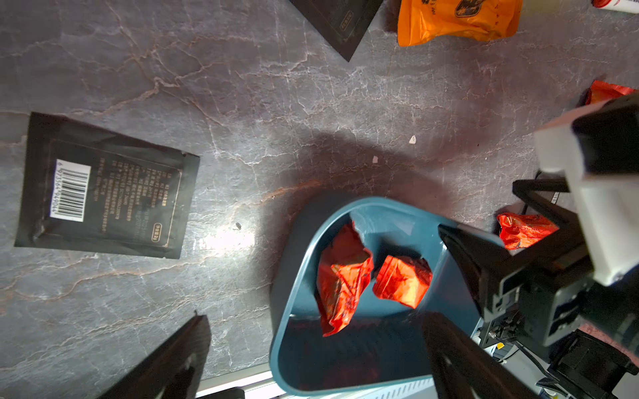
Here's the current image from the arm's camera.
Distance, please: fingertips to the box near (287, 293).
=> 6.5 cm
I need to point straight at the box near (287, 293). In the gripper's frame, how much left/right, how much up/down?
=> left 2.0 cm, then down 3.7 cm
